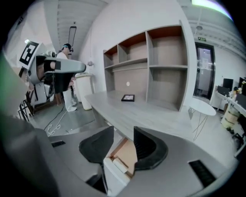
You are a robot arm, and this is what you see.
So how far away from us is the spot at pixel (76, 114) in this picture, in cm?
roughly 102.2 cm
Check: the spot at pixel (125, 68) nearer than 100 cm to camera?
yes
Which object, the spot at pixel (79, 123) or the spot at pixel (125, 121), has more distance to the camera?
the spot at pixel (79, 123)
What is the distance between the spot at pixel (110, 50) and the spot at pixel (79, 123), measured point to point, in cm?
roughly 119.0 cm
